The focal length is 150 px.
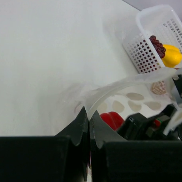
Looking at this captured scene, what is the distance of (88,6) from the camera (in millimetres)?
475

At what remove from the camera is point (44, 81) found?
0.330 metres

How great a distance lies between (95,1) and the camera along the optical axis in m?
0.500

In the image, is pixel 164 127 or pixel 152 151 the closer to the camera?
pixel 152 151

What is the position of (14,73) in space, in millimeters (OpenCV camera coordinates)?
(-152, -34, 301)

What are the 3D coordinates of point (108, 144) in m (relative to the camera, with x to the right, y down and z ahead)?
(0.004, 0.012, 0.036)

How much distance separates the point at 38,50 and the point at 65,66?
0.229ft

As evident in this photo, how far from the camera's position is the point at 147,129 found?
0.534 ft

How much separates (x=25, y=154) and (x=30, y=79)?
1.006 feet

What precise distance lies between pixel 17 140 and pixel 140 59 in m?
0.475

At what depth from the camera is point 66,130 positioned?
89mm

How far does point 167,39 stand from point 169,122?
520 millimetres

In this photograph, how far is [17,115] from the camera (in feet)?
0.930

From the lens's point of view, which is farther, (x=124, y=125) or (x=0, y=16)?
(x=0, y=16)

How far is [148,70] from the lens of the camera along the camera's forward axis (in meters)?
0.464

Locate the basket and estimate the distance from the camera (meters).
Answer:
[139, 51], 0.452 meters

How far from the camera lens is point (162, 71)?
6.86 inches

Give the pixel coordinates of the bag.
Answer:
(117, 88)

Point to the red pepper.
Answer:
(111, 119)

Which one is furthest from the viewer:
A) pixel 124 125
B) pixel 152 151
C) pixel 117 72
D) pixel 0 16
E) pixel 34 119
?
pixel 117 72
